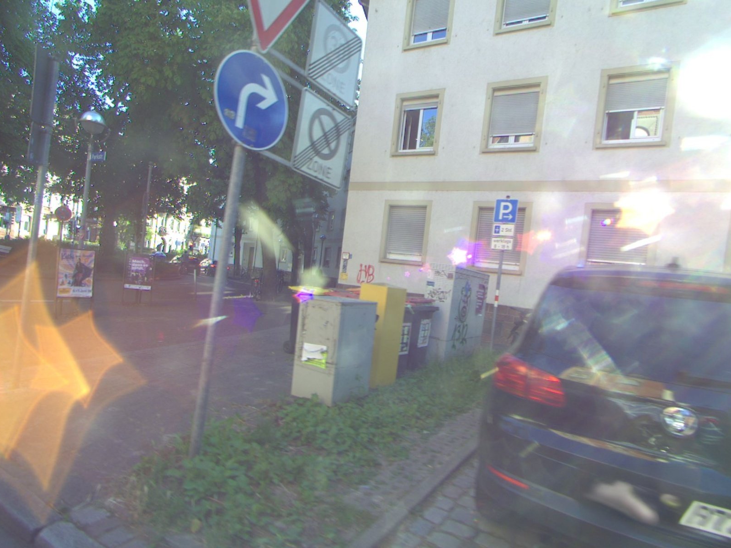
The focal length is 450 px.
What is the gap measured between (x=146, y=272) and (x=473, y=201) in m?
8.57

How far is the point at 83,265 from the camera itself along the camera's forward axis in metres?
8.41

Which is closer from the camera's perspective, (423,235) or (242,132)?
(242,132)

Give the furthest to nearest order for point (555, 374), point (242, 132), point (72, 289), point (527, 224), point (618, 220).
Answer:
point (527, 224)
point (618, 220)
point (72, 289)
point (555, 374)
point (242, 132)

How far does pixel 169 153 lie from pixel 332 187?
11610 millimetres

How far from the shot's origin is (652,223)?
32.9 ft

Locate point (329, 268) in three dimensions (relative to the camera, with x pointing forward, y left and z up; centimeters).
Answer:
(3825, 309, 43)

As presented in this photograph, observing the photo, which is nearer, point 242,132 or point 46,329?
point 242,132

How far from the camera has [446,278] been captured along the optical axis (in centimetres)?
747

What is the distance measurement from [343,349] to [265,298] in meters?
12.9

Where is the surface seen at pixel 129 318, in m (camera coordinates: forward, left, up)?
(9.13, 4.80, -0.86)

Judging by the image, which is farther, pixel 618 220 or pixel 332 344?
pixel 618 220

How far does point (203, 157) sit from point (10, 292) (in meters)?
5.83

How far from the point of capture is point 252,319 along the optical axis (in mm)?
10781

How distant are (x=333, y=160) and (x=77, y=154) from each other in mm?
21210

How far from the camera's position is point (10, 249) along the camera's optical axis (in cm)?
1786

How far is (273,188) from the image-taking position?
1342 centimetres

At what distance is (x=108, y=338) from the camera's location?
687cm

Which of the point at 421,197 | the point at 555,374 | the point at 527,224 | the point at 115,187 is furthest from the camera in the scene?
the point at 115,187

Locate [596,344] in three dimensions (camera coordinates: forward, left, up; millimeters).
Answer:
(2107, -1082, -319)

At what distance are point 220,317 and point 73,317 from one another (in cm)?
296

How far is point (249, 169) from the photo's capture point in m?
13.1

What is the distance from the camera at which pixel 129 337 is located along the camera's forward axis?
276 inches
